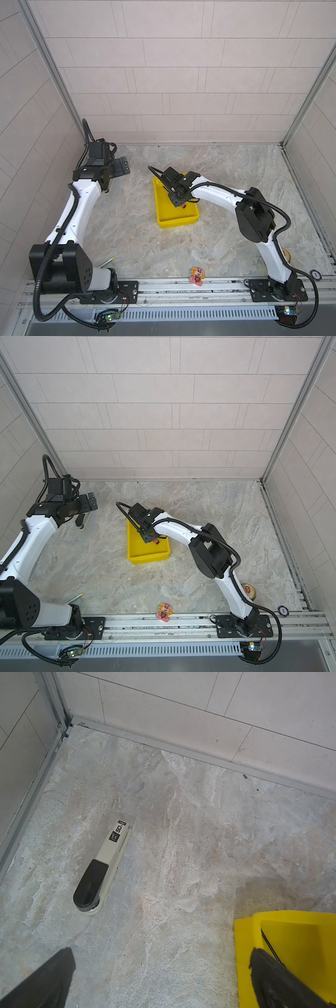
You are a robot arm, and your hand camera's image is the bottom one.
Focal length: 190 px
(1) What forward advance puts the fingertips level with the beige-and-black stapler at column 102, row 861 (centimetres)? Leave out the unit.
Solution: 17.4
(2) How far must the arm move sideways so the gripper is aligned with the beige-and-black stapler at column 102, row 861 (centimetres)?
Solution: left: 8.5
